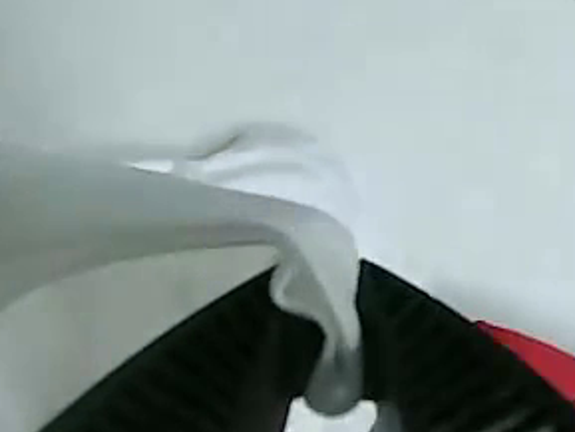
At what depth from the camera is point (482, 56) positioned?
0.417m

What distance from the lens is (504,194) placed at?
402mm

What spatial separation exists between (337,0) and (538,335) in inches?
6.90

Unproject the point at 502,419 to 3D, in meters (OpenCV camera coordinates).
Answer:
(0.024, 0.022, 0.098)

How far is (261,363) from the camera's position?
0.378ft

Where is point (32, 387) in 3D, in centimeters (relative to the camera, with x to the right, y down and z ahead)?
(-8.1, 5.5, 30.6)

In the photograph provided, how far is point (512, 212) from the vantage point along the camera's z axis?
0.401 meters

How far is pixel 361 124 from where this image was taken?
1.289ft

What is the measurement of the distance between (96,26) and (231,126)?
6.8 centimetres

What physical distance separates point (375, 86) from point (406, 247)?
7.4 cm

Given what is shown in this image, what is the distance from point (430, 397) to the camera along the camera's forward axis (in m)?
0.104

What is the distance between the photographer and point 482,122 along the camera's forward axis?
1.340 ft

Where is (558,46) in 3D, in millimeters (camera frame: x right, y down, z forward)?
(134, -84, 429)

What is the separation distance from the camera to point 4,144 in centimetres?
35.5

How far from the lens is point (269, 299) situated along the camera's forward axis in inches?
5.03
